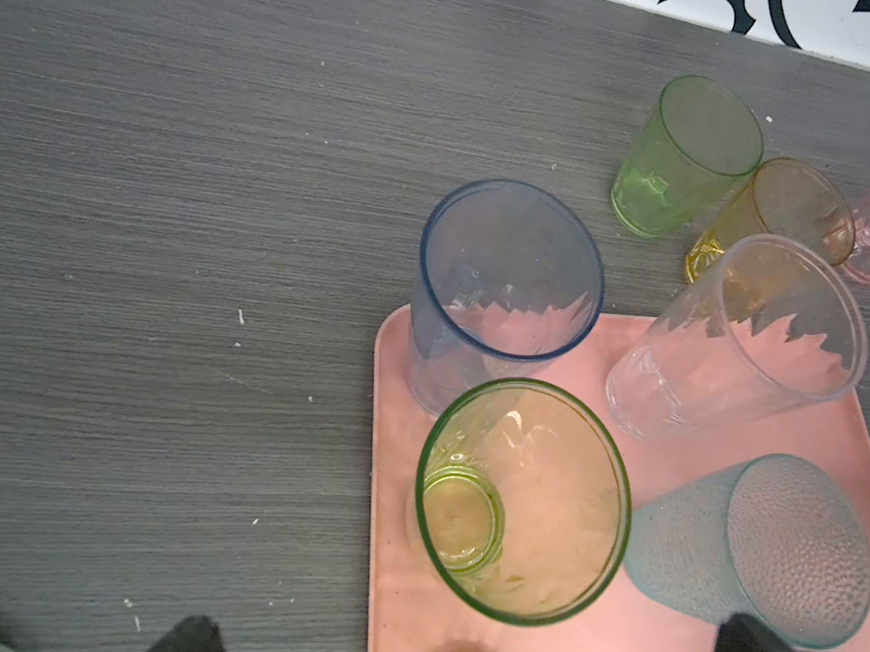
gripper approach distance the tray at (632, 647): 14.5 cm
the tray L-R distance from jaws: right 10.6 cm
